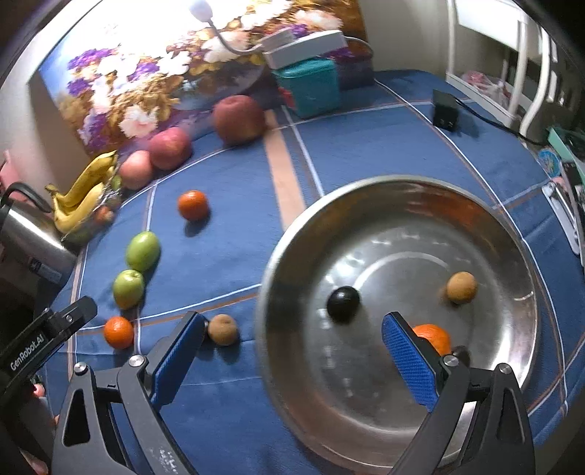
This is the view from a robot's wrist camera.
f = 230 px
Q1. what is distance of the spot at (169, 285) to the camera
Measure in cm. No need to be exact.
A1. 21 cm

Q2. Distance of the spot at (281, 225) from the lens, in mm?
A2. 214 mm

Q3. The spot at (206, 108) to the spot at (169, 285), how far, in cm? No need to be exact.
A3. 30 cm

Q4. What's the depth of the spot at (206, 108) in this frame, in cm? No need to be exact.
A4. 31 cm

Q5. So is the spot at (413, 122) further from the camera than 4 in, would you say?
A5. yes

